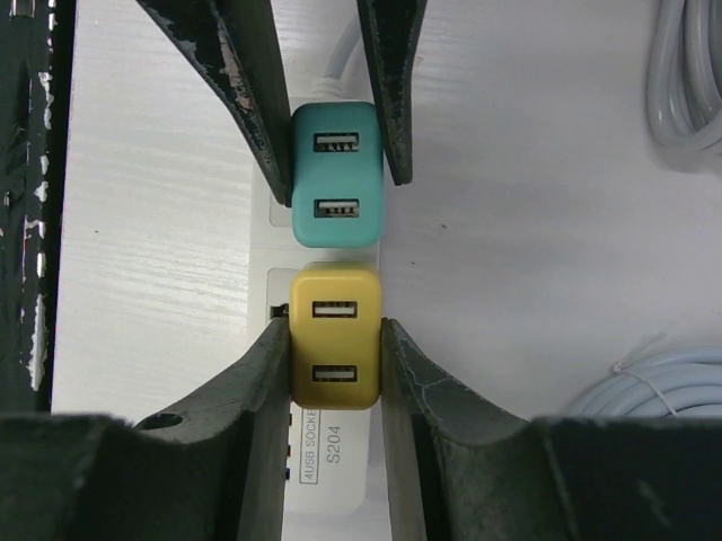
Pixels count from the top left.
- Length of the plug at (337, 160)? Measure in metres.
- 0.039 m
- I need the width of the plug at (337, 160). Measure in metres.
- 0.024 m
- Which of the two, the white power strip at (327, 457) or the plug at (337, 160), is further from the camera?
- The white power strip
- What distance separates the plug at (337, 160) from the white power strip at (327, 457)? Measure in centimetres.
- 11.5 cm
